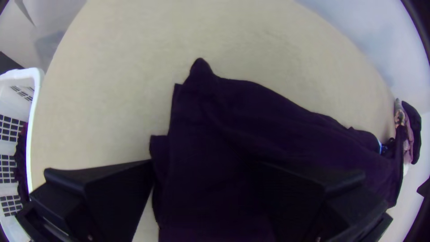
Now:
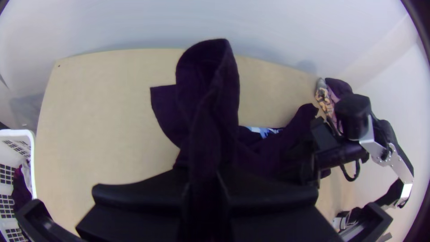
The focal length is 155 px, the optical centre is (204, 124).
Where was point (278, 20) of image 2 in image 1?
out of view
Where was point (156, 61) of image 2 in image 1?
[287, 7]
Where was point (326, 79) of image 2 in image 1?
[402, 102]
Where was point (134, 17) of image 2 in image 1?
out of view
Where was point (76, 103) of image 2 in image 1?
[141, 22]
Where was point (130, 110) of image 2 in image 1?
[265, 60]
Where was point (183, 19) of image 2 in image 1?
out of view
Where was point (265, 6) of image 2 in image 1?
out of view
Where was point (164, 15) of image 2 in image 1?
out of view
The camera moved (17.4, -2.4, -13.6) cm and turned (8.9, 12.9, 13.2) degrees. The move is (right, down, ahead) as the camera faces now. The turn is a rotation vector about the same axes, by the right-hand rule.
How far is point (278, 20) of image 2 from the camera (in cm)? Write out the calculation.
Match in image 1: out of view, so can't triangulate
Estimated depth: about 36.4 cm
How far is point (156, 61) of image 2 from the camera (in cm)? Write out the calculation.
Match in image 1: (287, 7)
Lens distortion: too large to triangulate
Estimated depth: about 36.3 cm
